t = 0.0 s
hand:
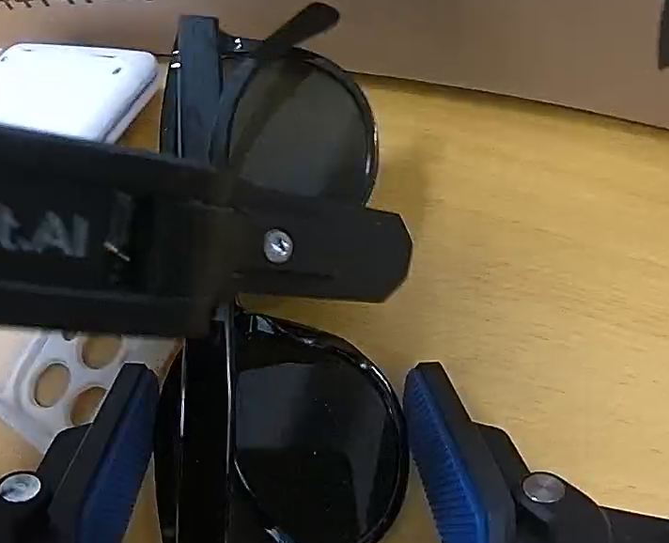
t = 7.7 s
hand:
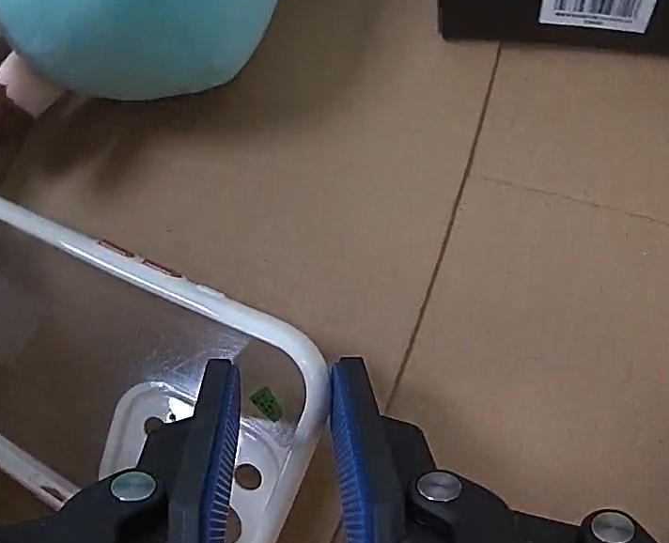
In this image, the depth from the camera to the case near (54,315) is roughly 149 mm.
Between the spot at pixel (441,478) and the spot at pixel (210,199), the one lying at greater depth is the spot at pixel (210,199).
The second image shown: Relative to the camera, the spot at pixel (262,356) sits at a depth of 134 mm.
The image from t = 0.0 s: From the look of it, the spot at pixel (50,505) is 72 mm from the camera.
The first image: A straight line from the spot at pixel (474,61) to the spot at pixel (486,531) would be 133 mm long.
